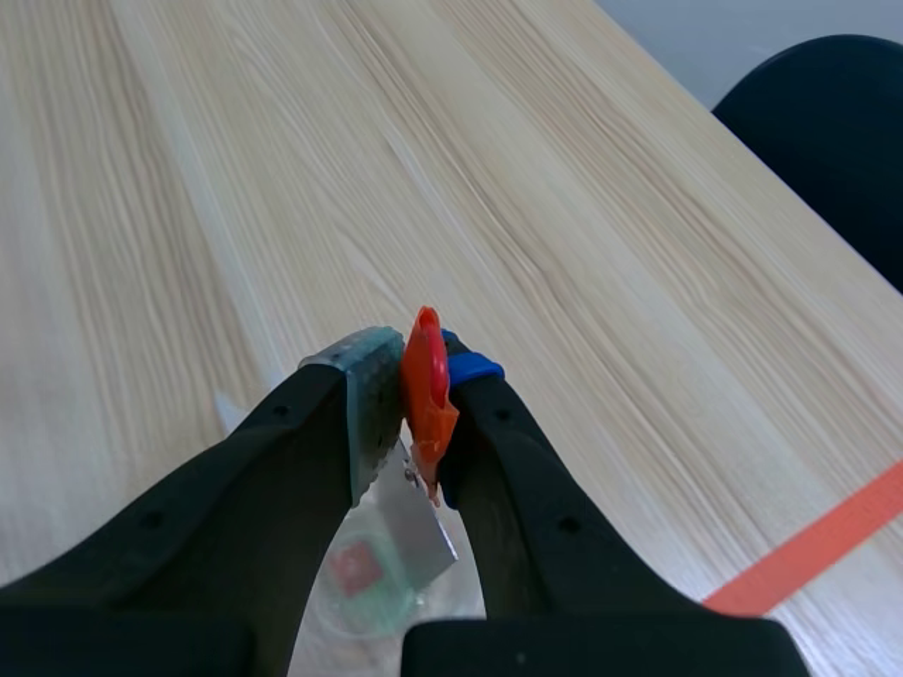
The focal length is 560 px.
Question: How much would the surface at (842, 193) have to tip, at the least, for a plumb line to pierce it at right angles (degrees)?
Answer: roughly 58 deg

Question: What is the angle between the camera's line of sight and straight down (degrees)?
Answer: roughly 29 deg

